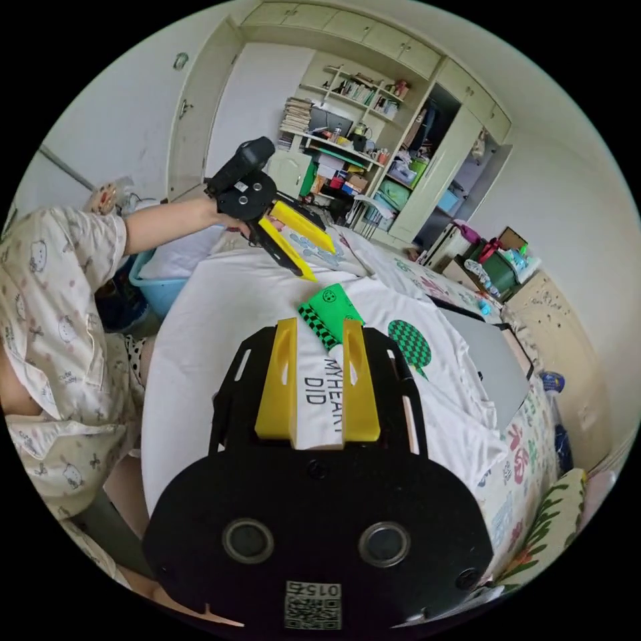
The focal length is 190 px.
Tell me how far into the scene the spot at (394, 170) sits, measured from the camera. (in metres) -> 1.798 m
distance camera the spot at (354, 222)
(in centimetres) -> 227.7 cm
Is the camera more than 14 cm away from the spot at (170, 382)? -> Yes
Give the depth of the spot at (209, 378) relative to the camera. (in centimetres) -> 23.9 cm
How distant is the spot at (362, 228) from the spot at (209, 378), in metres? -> 2.652 m
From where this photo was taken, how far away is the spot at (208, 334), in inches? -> 11.0 in
